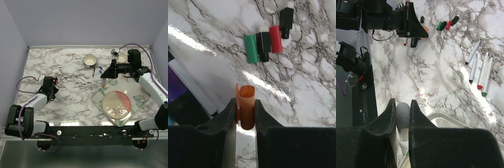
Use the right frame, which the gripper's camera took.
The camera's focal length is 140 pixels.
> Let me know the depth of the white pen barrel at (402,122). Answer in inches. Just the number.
4.5
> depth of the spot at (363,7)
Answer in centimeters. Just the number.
33.5
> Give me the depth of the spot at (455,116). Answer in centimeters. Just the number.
36.2
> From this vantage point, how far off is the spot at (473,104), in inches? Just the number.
13.9
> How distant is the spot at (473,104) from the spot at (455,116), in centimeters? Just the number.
5.4
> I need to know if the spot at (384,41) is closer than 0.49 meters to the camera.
no
